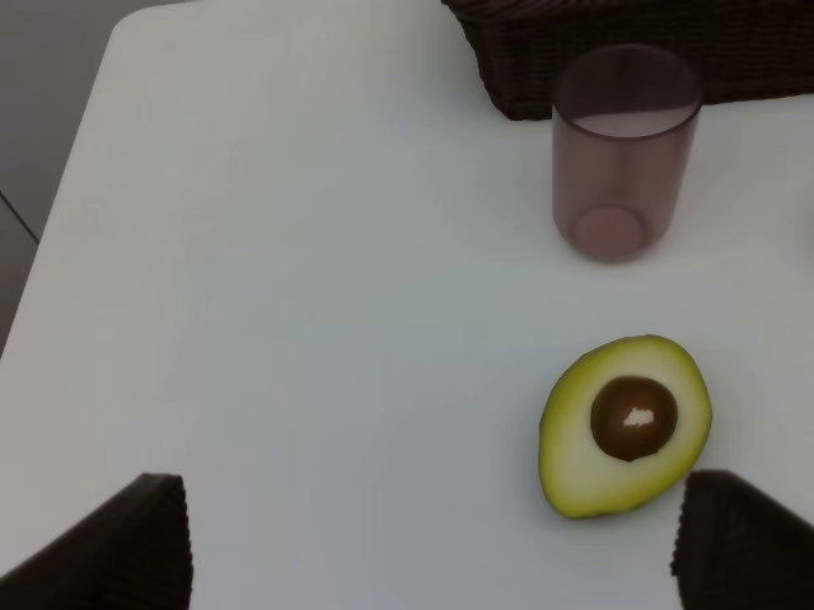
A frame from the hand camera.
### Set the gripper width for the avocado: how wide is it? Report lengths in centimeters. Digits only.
6.5

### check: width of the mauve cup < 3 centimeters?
no

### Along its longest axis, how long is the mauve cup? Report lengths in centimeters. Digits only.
10.0

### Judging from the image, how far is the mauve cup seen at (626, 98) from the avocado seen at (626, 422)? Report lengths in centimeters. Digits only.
13.6

